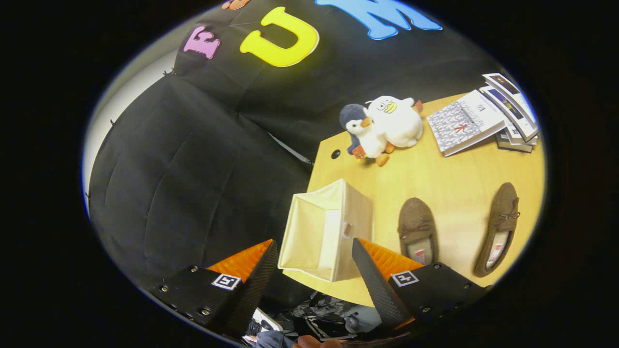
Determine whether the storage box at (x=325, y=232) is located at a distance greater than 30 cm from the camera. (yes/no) Yes
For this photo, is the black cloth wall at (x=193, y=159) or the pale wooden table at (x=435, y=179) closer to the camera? In the depth comparison of the black cloth wall at (x=193, y=159) and the pale wooden table at (x=435, y=179), the closer one is the pale wooden table.
